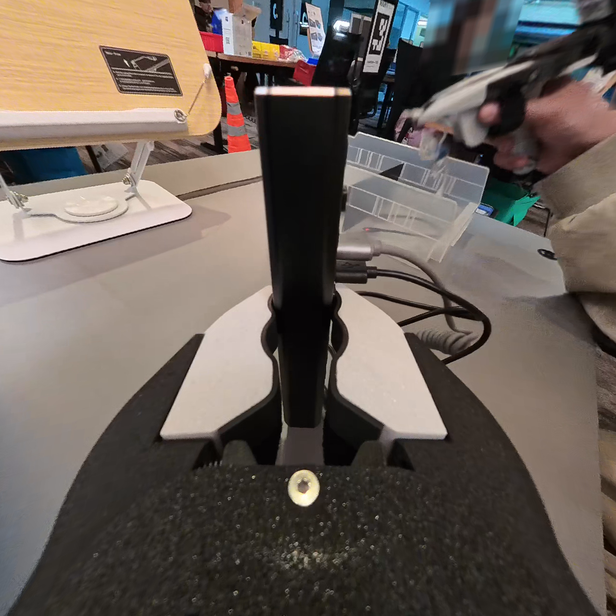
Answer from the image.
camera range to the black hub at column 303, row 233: 8.2 cm
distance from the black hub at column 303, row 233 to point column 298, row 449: 16.0 cm
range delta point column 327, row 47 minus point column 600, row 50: 190.5 cm
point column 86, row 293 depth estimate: 26.2 cm
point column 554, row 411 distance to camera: 22.8 cm
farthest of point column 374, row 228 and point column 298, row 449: point column 374, row 228
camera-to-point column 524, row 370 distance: 25.7 cm
